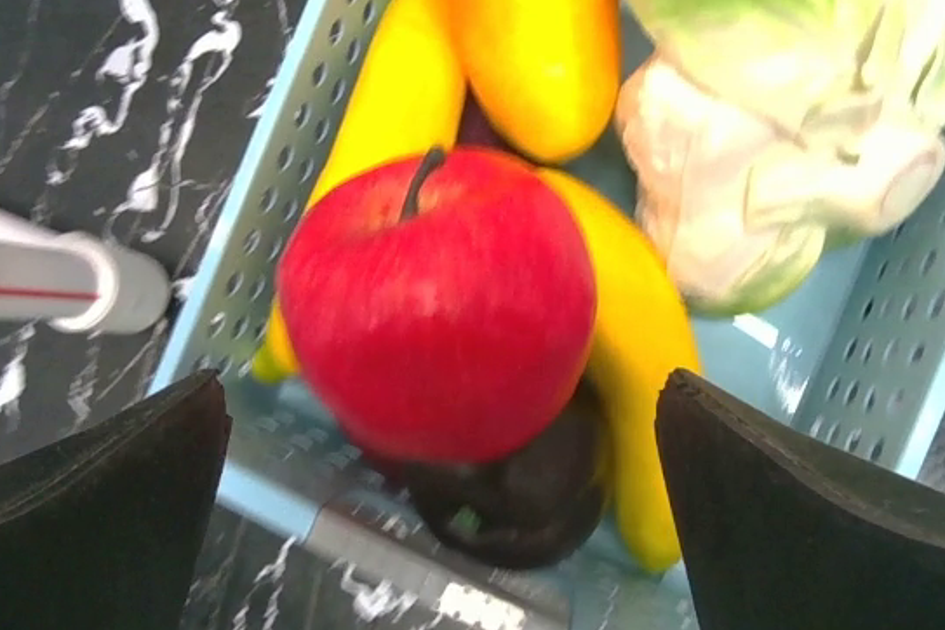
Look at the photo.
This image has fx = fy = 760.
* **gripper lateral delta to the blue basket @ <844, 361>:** right: 140 mm
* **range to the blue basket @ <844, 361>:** 261 mm
